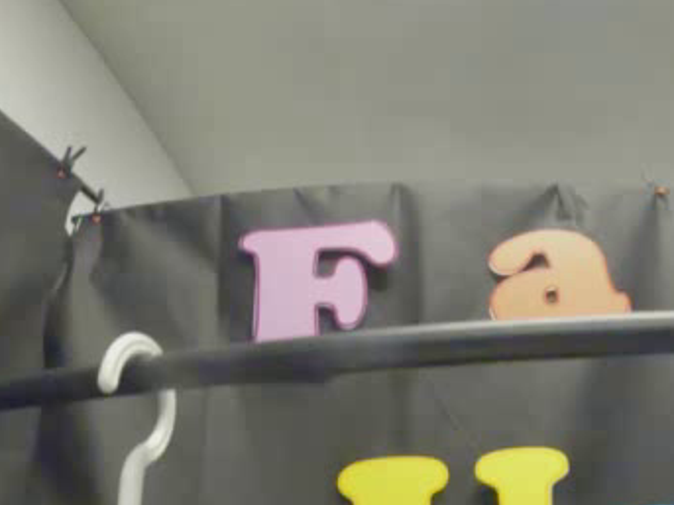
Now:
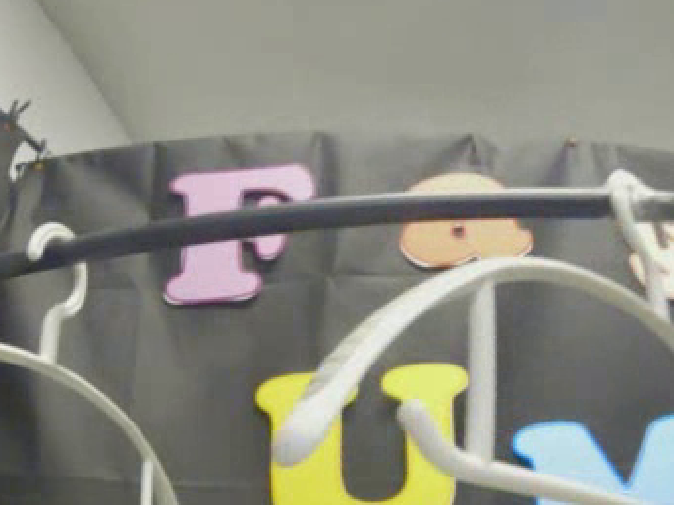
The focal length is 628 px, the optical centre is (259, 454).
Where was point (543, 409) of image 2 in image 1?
[643, 493]
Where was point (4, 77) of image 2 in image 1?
[55, 118]
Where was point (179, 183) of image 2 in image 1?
[249, 241]
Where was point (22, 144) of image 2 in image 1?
[78, 194]
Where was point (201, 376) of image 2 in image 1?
[277, 459]
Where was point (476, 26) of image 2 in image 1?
[541, 66]
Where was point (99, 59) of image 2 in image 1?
[157, 105]
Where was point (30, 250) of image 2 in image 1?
[103, 372]
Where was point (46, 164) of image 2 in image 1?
[103, 217]
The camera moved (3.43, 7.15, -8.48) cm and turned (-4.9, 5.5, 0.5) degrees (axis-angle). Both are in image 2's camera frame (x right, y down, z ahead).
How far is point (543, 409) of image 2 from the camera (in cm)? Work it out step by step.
In image 1: (643, 493)
Lens distortion: too large to triangulate
Depth by eye ≈ 98.3 cm
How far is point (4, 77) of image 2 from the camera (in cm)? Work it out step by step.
In image 1: (55, 118)
Lens distortion: too large to triangulate
Depth by eye ≈ 152.9 cm
